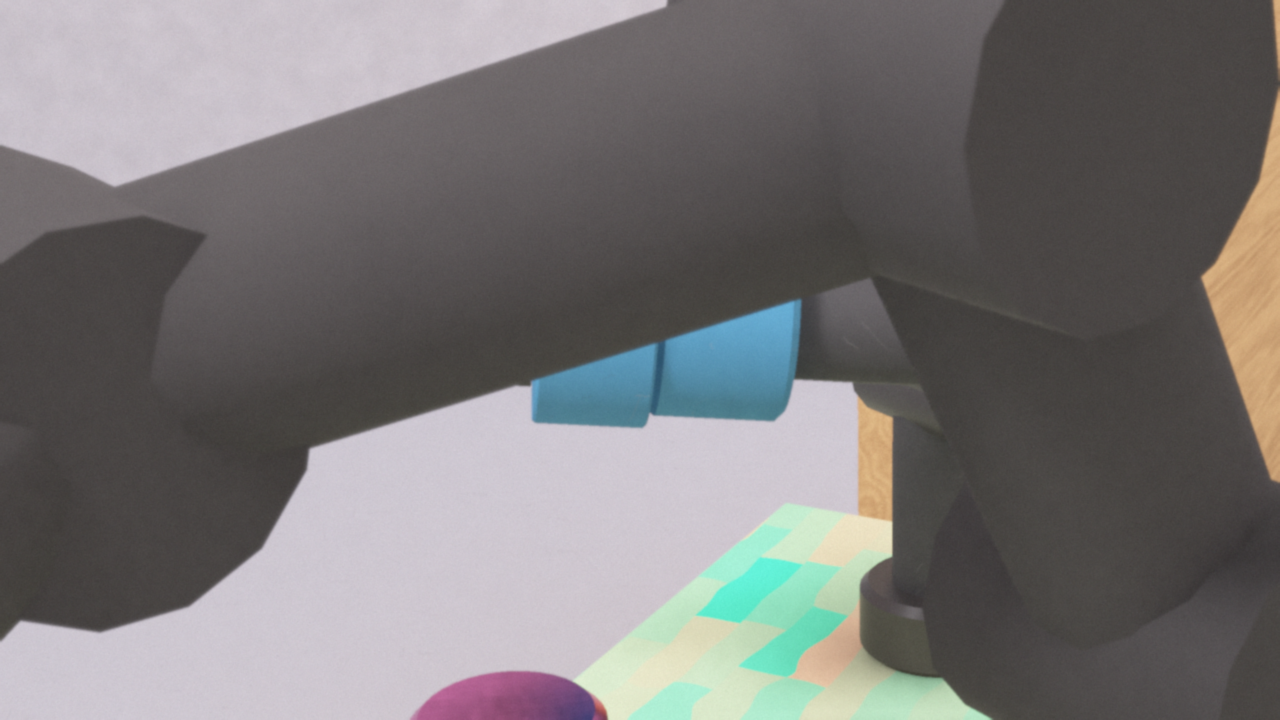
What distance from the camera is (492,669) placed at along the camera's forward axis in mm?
2385

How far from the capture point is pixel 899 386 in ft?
2.800

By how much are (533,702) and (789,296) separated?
26.0cm

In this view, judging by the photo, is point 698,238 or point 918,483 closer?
point 698,238

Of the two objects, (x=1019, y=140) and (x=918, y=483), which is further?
(x=918, y=483)

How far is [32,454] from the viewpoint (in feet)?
1.271

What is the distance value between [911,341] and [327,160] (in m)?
0.135

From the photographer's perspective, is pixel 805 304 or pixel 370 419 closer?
pixel 370 419

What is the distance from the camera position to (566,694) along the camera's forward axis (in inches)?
24.92

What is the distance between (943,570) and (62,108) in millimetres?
3199

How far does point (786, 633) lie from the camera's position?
934mm

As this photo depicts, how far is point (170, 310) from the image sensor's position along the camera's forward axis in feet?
1.306

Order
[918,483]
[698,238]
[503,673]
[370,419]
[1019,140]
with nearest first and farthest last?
1. [1019,140]
2. [698,238]
3. [370,419]
4. [503,673]
5. [918,483]

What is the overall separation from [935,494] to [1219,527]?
422mm

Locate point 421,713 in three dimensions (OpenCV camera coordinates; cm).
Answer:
(-7.1, 11.5, 62.5)

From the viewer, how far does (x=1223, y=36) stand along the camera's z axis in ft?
1.258

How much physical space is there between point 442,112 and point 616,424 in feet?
1.009

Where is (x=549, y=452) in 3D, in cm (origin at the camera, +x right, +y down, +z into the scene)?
(-14.5, 14.9, 307.9)

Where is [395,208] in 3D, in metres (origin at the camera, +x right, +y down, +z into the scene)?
(-0.050, -0.031, 0.393)

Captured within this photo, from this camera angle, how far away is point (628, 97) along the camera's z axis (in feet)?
1.276

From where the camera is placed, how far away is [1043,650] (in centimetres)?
48.3

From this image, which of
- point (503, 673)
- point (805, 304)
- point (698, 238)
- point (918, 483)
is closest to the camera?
point (698, 238)

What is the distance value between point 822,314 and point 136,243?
0.345 m
